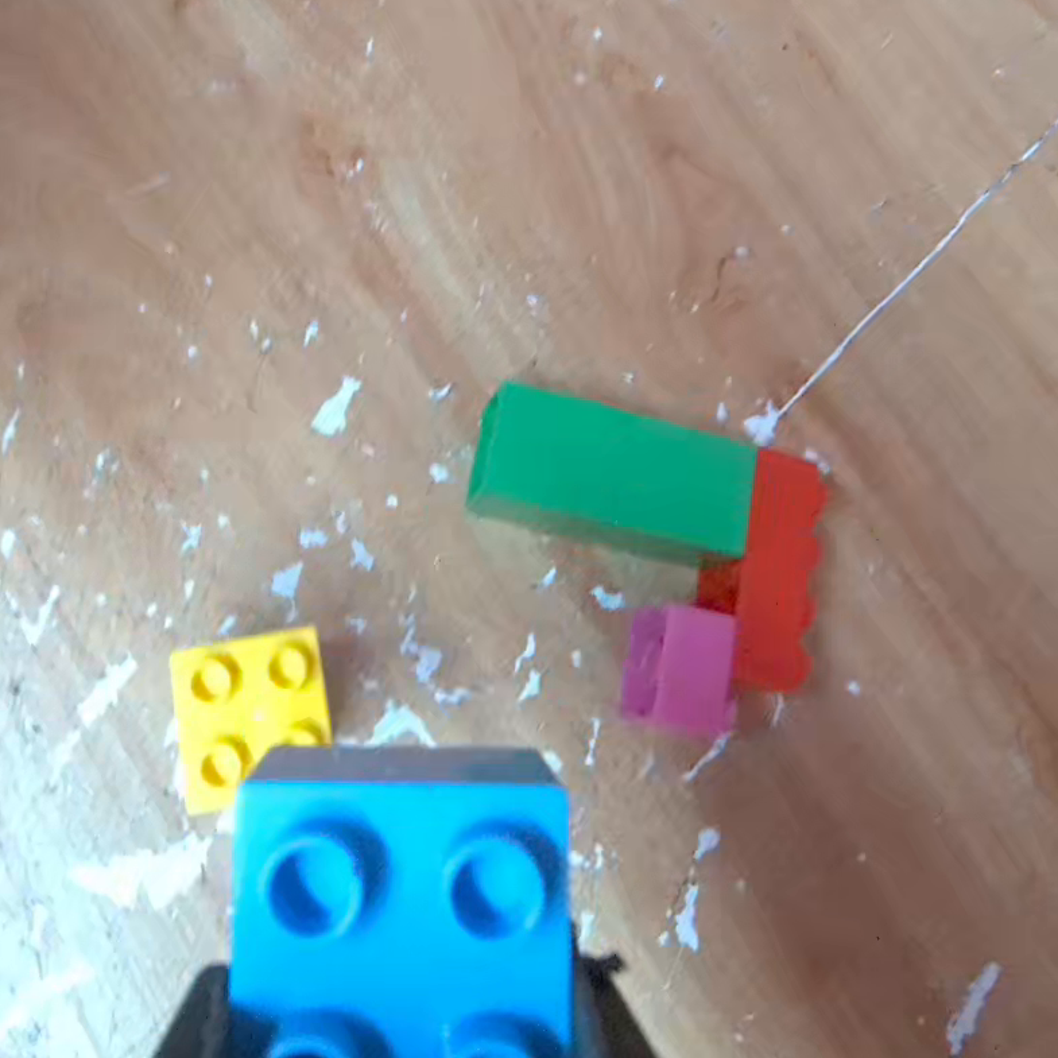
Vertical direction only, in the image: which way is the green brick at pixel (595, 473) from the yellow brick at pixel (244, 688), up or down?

up

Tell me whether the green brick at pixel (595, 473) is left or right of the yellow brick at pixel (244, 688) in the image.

right

